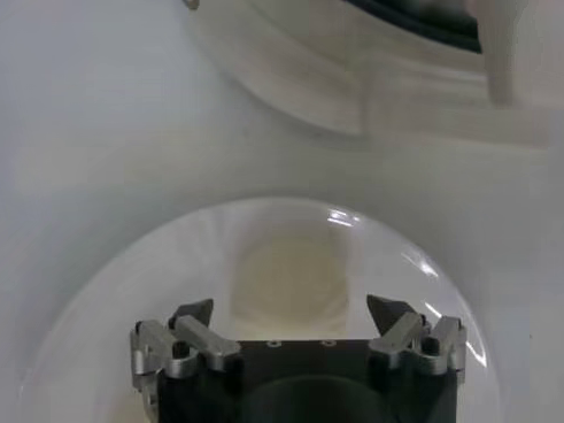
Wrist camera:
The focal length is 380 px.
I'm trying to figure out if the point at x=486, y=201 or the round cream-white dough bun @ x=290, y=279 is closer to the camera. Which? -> the round cream-white dough bun @ x=290, y=279
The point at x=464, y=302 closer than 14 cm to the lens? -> no
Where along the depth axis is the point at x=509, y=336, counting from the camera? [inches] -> 11.5 in
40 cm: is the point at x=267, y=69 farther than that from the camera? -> no
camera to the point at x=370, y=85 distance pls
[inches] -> 11.2 in
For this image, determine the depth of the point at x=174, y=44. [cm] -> 26.1 cm
